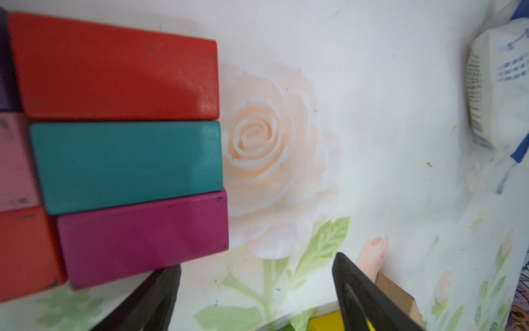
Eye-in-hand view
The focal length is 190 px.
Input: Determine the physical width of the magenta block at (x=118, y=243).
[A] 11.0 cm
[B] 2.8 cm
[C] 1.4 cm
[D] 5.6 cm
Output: B
